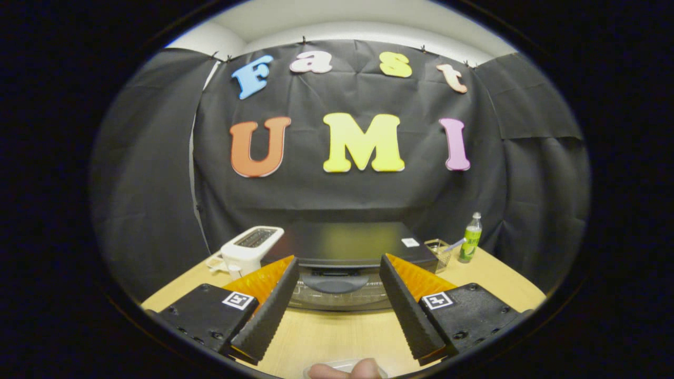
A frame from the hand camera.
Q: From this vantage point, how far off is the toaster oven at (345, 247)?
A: 13 inches
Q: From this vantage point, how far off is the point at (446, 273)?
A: 16 inches
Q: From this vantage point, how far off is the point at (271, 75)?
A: 25 inches
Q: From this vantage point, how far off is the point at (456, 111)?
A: 26 inches
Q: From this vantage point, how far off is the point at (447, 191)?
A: 27 inches
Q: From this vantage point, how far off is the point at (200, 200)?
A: 26 inches
